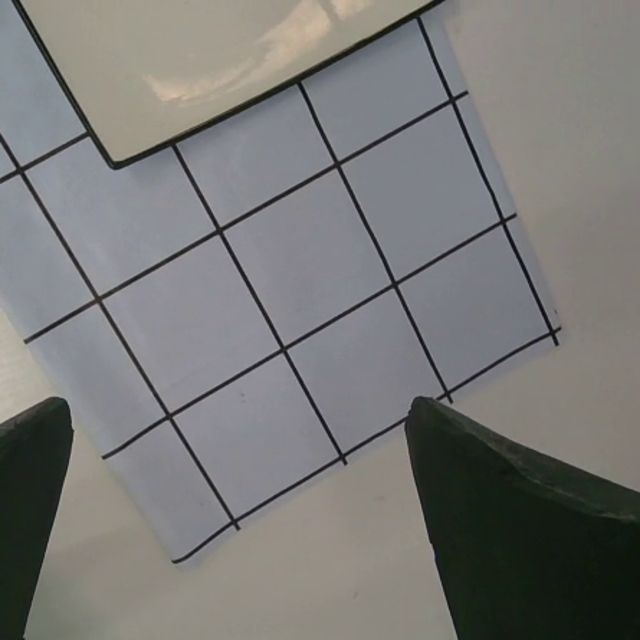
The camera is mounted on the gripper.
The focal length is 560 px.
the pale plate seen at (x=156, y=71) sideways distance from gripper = left: 1.8 in
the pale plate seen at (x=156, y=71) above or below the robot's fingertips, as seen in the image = above
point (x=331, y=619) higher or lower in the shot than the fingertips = lower
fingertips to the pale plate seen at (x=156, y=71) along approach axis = 9.3 in
